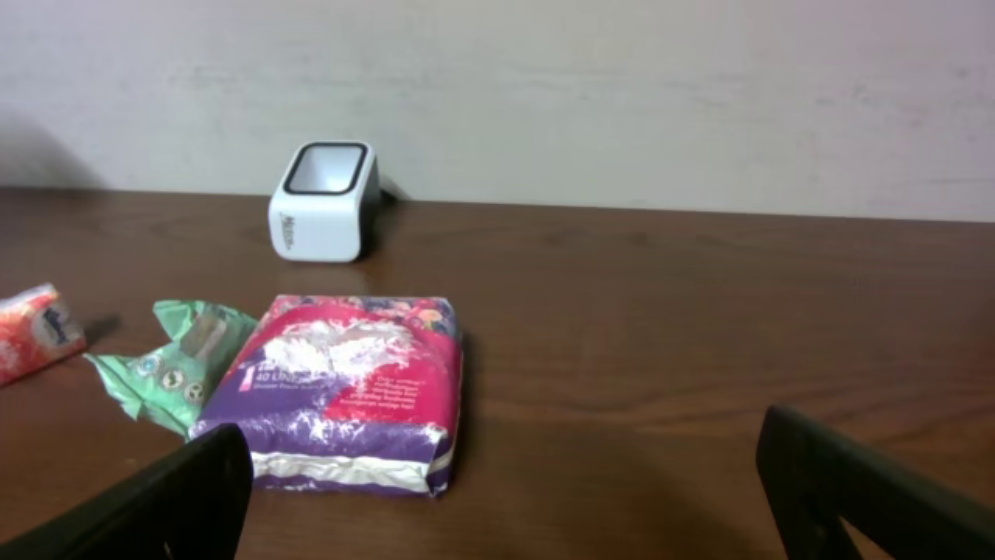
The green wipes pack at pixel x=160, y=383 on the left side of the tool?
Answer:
Yes.
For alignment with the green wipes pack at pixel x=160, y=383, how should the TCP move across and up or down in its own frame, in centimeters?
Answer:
Left 19.3 cm / down 10.5 cm.
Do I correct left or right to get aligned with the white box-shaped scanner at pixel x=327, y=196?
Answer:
Left.
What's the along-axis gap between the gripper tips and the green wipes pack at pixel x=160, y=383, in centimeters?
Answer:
16.5 cm.
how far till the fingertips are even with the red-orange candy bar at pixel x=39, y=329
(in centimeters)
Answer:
22.7 cm.
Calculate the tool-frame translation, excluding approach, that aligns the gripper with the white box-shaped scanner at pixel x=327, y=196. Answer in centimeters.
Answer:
Left 15.7 cm / down 5.5 cm.
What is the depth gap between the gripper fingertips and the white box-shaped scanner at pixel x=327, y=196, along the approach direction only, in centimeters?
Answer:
38.6 cm.
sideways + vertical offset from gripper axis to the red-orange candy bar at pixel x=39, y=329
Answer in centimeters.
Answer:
Left 31.6 cm / down 10.5 cm.
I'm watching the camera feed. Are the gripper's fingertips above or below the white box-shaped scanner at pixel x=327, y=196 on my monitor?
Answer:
Below.
